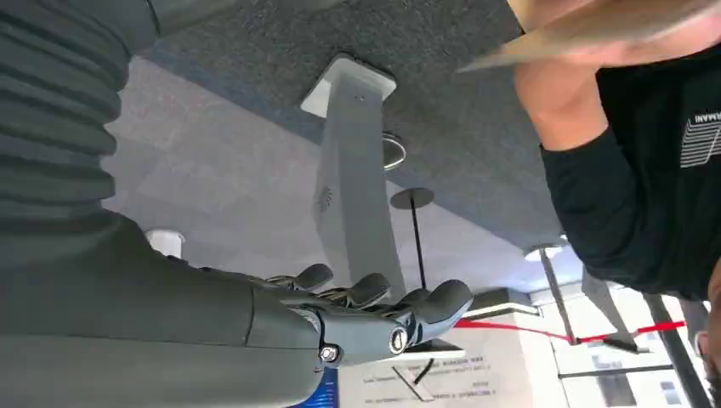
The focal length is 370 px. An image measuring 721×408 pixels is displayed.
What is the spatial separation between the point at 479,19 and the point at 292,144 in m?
0.98

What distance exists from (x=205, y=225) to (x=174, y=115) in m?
1.12

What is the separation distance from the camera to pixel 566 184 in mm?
516

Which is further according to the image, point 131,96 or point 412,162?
point 412,162

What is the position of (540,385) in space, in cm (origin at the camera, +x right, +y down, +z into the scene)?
(222.5, 222.3, 452.4)

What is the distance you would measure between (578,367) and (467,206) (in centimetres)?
374.2

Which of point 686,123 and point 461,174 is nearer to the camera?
point 686,123

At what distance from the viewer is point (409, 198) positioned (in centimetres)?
241.2

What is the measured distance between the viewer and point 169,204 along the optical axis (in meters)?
2.23

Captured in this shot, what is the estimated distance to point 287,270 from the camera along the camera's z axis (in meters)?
3.53

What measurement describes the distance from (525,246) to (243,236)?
8.462 feet

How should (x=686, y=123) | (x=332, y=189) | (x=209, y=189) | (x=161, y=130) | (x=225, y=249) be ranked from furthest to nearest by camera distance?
(x=225, y=249)
(x=209, y=189)
(x=161, y=130)
(x=332, y=189)
(x=686, y=123)

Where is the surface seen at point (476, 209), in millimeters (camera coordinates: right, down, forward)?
(845, 22, 2689)

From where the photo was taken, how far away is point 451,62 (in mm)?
1438

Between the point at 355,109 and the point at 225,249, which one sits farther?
the point at 225,249

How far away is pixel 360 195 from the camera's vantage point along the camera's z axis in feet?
4.02

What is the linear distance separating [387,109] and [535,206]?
1.67 metres

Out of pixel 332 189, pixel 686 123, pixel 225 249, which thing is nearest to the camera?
pixel 686 123

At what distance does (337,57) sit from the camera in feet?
4.40

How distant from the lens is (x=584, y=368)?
4.79m

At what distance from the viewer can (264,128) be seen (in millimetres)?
1690

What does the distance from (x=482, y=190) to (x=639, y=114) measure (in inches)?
75.47

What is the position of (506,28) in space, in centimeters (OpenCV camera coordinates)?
(52.5, -64.4, 131.9)
